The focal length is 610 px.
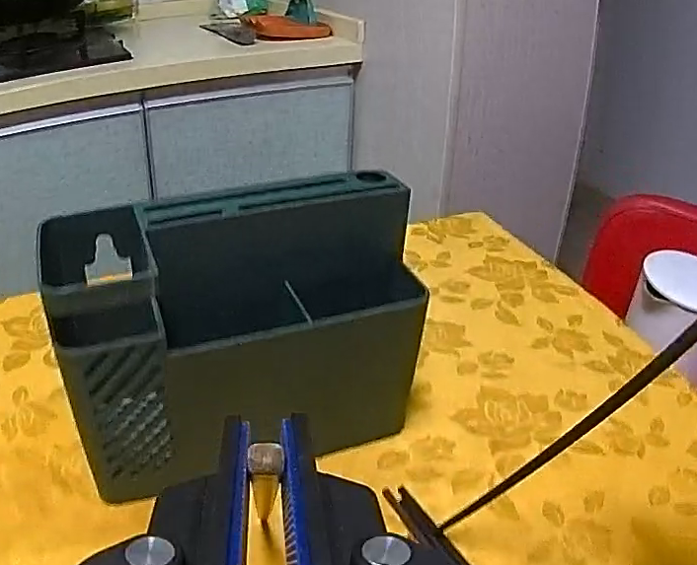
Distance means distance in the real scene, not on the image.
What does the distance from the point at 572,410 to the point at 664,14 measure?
1983 mm

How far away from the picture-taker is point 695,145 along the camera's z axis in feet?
6.19

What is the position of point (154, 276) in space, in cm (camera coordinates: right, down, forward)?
(-8.8, -0.3, 26.7)

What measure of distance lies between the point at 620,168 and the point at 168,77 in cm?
190.1

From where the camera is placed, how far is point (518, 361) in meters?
0.48

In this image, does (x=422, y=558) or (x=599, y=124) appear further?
(x=599, y=124)

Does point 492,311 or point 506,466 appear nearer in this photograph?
point 506,466

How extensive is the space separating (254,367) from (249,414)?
0.121ft

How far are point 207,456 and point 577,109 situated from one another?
902 millimetres

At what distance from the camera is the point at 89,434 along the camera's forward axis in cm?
30.1

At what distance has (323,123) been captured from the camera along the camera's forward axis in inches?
42.49

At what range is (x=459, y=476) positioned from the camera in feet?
1.25

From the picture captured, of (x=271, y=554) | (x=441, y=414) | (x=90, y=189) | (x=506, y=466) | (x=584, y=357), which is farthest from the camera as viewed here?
(x=90, y=189)

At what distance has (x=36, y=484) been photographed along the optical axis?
1.117 ft

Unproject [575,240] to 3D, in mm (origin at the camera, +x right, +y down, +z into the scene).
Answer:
(820, -151, 2086)

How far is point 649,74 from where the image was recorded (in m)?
1.96

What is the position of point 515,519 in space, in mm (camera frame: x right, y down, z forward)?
(109, 147, 353)

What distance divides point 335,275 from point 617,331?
31.1 centimetres

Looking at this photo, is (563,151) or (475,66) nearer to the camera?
(475,66)

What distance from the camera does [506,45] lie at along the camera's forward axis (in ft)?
2.79

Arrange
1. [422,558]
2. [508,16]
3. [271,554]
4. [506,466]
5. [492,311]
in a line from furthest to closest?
[508,16]
[492,311]
[506,466]
[271,554]
[422,558]

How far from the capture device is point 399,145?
1002mm

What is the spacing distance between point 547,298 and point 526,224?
0.53m
